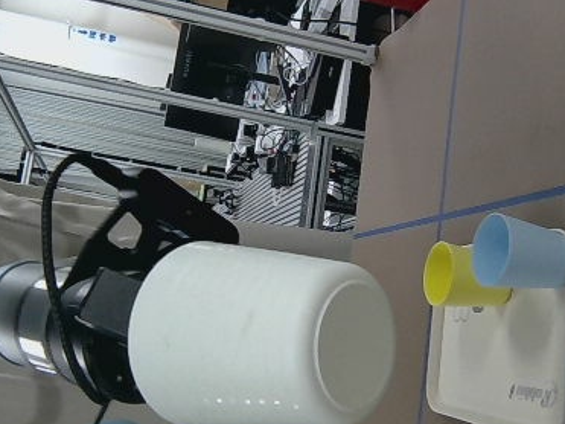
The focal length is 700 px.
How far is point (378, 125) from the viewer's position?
1398 mm

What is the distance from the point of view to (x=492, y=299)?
818mm

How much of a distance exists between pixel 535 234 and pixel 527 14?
1.120 ft

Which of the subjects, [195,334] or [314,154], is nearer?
[195,334]

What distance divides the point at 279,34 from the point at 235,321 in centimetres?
119.1

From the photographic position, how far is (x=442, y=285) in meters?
0.838

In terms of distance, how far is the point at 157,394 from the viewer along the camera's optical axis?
0.333 m

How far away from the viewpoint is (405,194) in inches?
47.11

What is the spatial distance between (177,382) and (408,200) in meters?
0.898

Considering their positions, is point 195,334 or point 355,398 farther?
point 195,334

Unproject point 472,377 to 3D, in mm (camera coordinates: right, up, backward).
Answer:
(238, -206, -877)

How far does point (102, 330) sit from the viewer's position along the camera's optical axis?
0.397 meters

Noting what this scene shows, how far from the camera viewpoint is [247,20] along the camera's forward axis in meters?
1.408

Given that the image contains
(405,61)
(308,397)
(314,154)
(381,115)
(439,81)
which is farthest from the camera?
(314,154)

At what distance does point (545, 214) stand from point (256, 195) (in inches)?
78.94

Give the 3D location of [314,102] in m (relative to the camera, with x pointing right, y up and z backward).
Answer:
(0.099, 0.336, -2.172)

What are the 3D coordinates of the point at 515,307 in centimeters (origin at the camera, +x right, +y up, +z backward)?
(26.9, -11.0, -81.0)

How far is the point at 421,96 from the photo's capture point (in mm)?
1206

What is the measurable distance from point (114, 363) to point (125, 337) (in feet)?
0.166

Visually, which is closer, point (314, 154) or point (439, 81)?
point (439, 81)

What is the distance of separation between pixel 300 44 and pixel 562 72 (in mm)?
720

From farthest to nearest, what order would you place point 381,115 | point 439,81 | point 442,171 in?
point 381,115 → point 439,81 → point 442,171

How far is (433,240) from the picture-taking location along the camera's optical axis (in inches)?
41.90
